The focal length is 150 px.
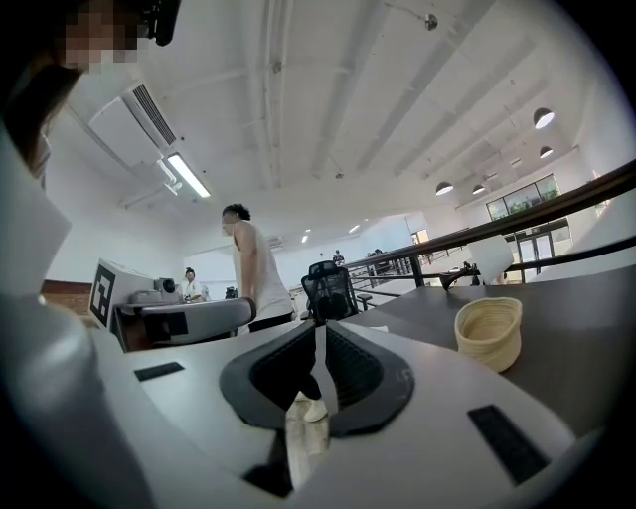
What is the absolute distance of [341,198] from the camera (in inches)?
158.43

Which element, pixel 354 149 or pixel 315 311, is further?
pixel 354 149

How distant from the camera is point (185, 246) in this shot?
297.5 centimetres

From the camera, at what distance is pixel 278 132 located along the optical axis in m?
2.102

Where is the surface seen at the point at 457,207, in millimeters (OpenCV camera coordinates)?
(5628, -1742, 4748)

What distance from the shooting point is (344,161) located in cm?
346.8

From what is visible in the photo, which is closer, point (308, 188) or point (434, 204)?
point (308, 188)

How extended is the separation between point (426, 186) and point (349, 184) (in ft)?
10.256

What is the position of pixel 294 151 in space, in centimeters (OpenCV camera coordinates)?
(-50.8, -200.5, 273.2)

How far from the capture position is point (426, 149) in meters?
3.135

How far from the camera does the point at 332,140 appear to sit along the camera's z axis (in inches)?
106.14

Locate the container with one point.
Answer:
(487,331)

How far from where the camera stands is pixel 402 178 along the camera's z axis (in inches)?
173.22

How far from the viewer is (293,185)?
3.728 meters

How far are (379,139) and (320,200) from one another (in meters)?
2.115

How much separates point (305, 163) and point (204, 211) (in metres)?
2.742

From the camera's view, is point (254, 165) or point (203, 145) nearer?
point (203, 145)

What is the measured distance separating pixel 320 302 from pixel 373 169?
4.284 metres
